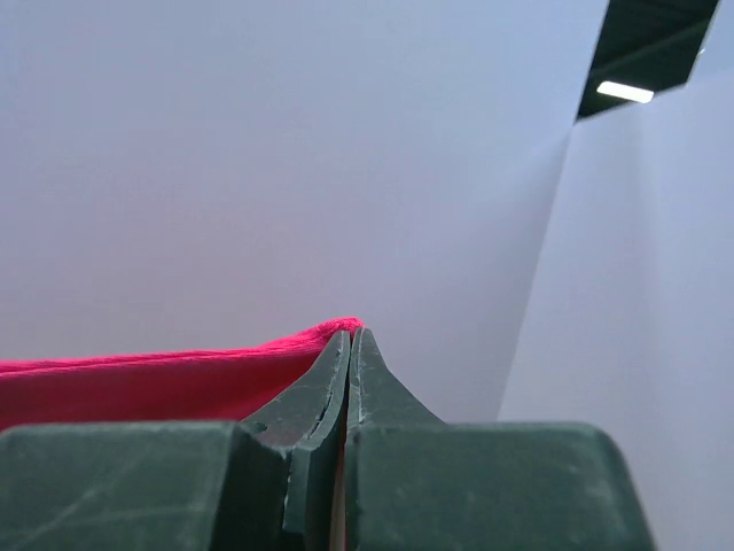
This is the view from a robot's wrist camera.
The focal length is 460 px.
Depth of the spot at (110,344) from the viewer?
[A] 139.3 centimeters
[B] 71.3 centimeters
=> B
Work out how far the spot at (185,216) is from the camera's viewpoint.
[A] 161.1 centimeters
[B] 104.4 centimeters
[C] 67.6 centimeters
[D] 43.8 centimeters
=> C
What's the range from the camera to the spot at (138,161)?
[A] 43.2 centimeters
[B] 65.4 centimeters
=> B
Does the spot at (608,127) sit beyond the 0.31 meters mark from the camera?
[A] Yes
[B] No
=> A
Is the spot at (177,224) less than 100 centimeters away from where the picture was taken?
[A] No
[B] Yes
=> B
